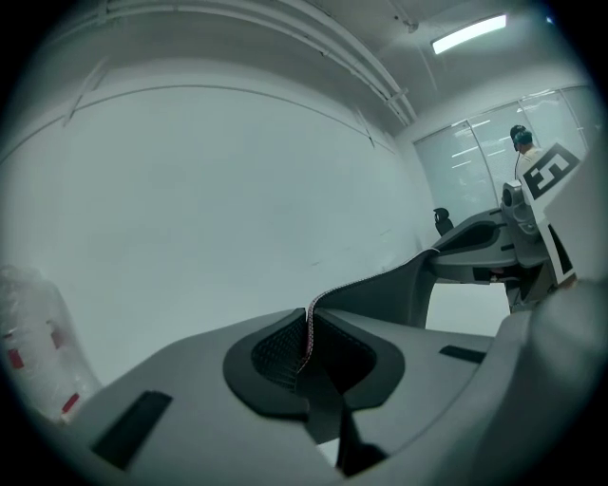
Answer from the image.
(1) Estimate depth: pixel (315,278). Give it in inches. Tell me briefly.
Solution: In this image, the depth of pixel (315,278) is roughly 25.9 inches.
(2) Estimate depth: pixel (224,300). Give it in inches. Tell me briefly.
Solution: In this image, the depth of pixel (224,300) is roughly 16.9 inches.
(3) Estimate depth: pixel (377,193). Give it in inches. Tell me briefly.
Solution: In this image, the depth of pixel (377,193) is roughly 45.8 inches.
(4) Estimate depth: pixel (197,141). Give it in inches. Tell me briefly.
Solution: In this image, the depth of pixel (197,141) is roughly 16.4 inches.
